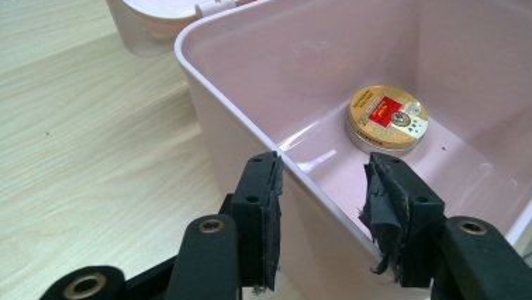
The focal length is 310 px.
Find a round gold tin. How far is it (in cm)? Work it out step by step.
Location: (386, 117)
Opposite edges: (348, 118), (427, 122)
Apparent size = √((427 - 348)² + (122 - 118)²) = 79 px
Physical size ≈ 6.9 cm
Distance from the camera = focal length × physical size / apparent size = 310 × 6.9 / 79 = 27.1 cm
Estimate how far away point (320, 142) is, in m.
0.272
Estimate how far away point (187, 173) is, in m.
0.247
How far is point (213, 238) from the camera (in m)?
0.065
